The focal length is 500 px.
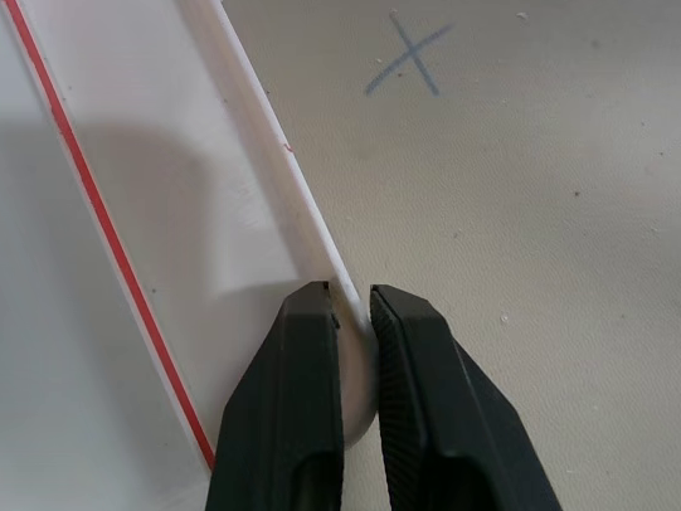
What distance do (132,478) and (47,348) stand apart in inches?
1.31

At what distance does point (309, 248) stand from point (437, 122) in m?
0.046

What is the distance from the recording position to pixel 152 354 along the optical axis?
102 millimetres

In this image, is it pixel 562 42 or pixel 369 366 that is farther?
pixel 562 42

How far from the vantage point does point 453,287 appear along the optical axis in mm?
112

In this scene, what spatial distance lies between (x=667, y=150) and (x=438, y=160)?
0.195 feet

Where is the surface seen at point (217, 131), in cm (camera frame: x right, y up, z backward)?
(-2.9, 2.9, -11.4)

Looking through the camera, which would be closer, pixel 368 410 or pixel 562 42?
pixel 368 410

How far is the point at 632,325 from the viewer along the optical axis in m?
0.115

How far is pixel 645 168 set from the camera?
0.413 feet

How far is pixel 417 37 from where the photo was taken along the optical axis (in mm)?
130

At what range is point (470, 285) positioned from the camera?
113 mm

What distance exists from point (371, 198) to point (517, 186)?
37 millimetres

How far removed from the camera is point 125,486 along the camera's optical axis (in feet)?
0.319

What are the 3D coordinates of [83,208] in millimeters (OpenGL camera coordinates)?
(-58, 11, -109)

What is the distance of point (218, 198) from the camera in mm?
111

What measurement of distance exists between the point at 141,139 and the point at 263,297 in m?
0.047

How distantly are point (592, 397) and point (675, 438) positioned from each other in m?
0.019

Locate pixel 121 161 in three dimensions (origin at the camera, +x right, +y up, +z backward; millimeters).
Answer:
(-50, 22, -112)

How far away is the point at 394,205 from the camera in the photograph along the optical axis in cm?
11.4
